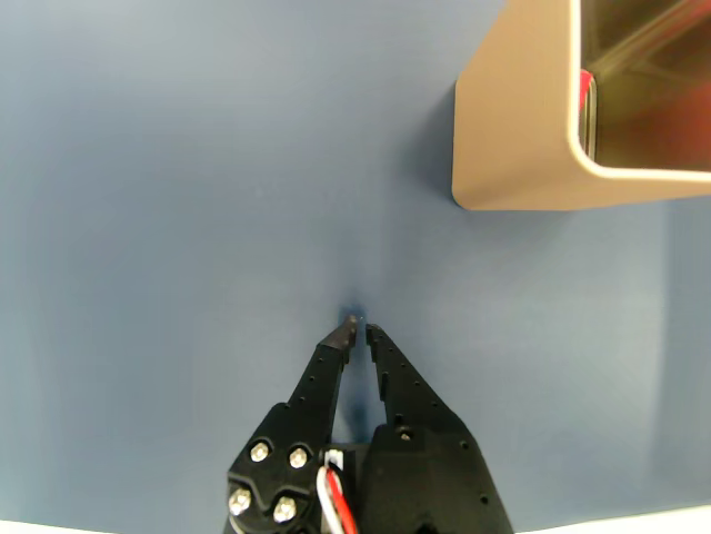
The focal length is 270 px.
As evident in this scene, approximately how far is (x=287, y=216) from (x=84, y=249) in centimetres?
11.8

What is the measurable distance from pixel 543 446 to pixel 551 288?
0.092m

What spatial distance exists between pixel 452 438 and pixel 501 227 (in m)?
0.116

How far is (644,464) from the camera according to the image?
15.7cm

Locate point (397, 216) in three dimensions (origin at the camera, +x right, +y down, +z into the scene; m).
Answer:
(0.028, -0.028, 0.153)

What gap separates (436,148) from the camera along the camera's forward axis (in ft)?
0.497

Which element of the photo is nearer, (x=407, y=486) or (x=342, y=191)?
(x=407, y=486)

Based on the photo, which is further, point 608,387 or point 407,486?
point 608,387

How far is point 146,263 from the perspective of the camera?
156mm

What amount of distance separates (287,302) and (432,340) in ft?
0.283

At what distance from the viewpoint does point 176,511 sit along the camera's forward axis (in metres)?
0.164

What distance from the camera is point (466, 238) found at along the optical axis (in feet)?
0.503

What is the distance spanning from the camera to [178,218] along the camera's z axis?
0.155 metres

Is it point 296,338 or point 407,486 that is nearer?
point 407,486

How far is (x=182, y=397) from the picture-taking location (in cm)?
16.0

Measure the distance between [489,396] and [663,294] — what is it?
0.376 ft

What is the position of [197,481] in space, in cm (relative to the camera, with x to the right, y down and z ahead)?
(-9.0, 12.8, 16.3)

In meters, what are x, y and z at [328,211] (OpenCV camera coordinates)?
(-0.011, -0.031, 0.154)

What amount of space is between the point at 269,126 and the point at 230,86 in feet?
0.099

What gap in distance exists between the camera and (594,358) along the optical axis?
0.507 ft

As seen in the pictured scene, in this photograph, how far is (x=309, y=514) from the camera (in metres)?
0.069
